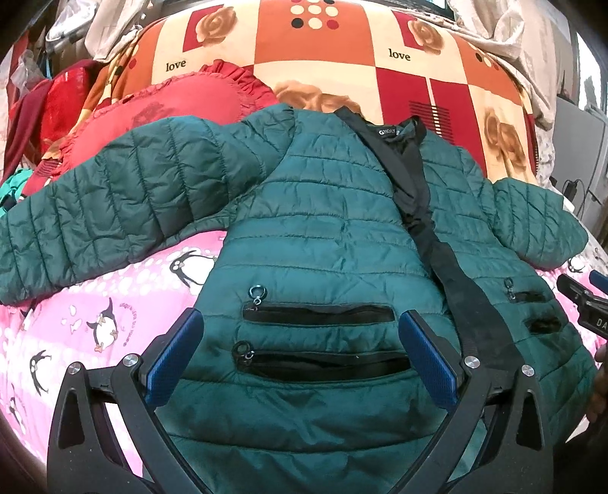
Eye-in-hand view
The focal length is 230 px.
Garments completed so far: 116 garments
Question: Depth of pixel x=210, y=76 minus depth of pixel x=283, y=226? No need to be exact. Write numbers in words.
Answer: nine centimetres

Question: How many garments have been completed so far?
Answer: 116 garments

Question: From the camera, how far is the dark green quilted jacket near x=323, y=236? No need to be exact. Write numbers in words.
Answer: twenty-four centimetres

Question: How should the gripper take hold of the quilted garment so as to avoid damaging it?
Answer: Gently, without snagging the zippers

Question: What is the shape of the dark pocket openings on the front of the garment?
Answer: They are long, narrow horizontal slits.

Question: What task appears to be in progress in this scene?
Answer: A garment laid out on a bed appears to be being handled, possibly in order to fold it.

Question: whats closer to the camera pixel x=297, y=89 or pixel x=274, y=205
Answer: pixel x=274, y=205

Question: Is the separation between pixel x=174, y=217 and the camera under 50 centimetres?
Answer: yes

